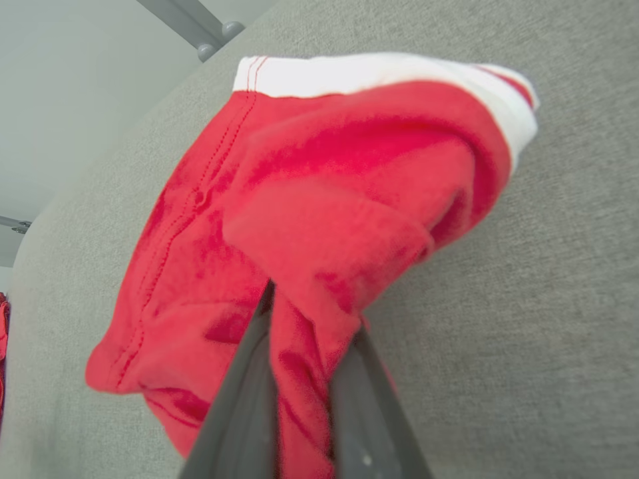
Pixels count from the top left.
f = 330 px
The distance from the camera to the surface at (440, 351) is 134 mm.
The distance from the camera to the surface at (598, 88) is 127 mm.
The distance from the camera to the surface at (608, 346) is 109 mm.
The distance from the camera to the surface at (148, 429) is 214 mm.
